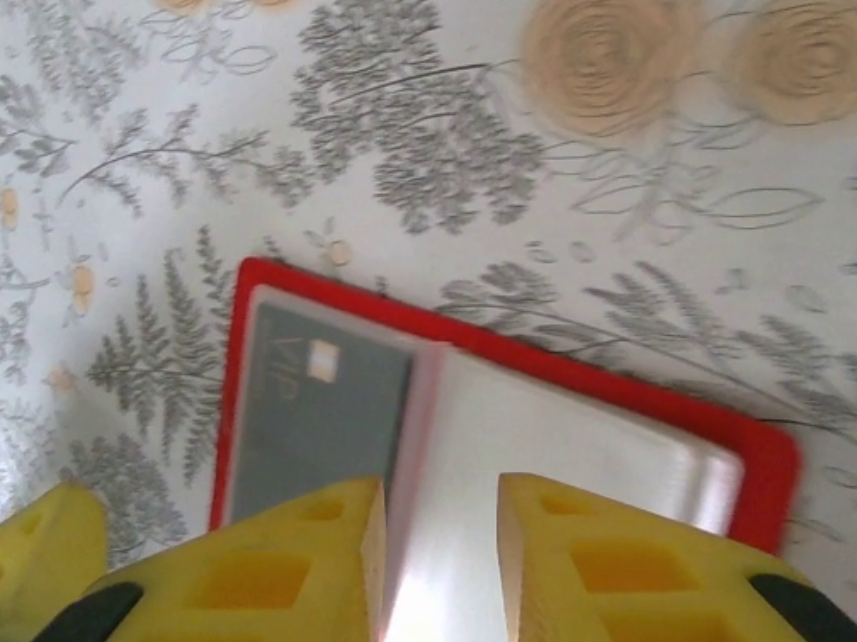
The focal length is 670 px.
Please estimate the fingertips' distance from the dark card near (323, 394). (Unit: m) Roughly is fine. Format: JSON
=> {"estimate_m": 0.10}
